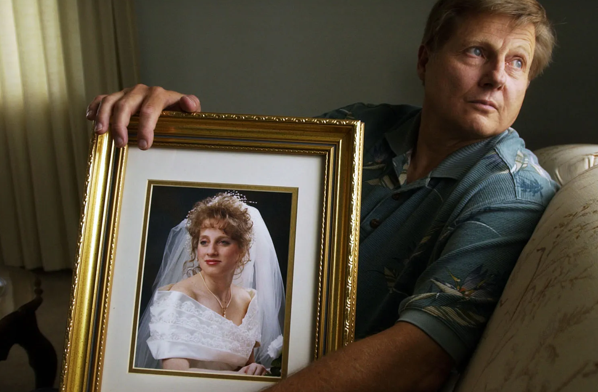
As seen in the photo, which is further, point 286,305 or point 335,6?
point 335,6

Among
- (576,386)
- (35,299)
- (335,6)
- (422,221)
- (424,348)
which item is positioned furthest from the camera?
(335,6)

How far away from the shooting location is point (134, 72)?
2804 millimetres

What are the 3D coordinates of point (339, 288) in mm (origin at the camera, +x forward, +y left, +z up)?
(780, -57, -132)

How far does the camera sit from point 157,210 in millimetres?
838

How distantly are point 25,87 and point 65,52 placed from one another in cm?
26

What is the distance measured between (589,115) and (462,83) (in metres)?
1.49

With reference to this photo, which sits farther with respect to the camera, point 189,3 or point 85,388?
point 189,3

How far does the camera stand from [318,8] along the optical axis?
2601mm

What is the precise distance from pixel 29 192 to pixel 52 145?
0.27 m

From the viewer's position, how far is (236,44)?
273 cm

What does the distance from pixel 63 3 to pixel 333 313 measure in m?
2.50

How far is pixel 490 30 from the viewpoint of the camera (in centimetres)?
108

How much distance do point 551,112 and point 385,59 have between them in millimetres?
764

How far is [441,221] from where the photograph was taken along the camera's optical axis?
0.92m

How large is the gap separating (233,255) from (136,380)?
22 centimetres

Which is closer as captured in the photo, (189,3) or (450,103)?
(450,103)

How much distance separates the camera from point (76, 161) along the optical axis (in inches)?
112

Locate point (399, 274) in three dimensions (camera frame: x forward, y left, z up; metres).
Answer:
(0.99, -0.18, -0.14)

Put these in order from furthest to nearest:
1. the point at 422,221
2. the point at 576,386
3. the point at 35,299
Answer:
the point at 35,299
the point at 422,221
the point at 576,386

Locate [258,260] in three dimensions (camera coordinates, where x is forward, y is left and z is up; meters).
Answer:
(0.81, 0.06, -0.10)

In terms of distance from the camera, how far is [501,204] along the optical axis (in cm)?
84

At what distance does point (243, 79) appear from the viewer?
9.01 feet
